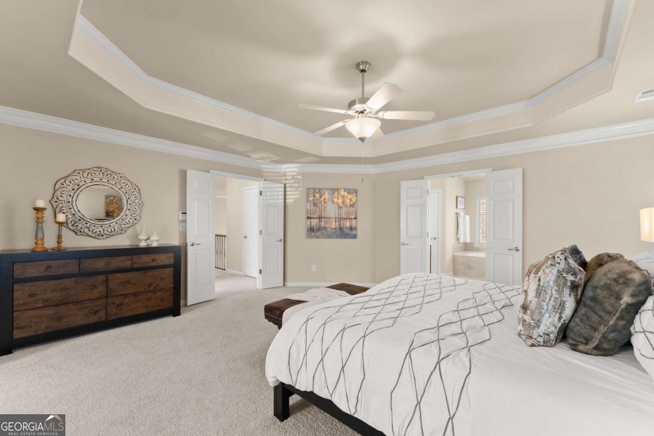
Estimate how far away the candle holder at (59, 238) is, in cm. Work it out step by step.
Edge pixels: (58, 222), (58, 250)
Real span: about 30.1 cm
Span in the image = 250 - 222 = 28 px
Focal length: about 250 px
Depth = focal length * real span / span in the image = 250 * 30.1 / 28 = 268.8 cm
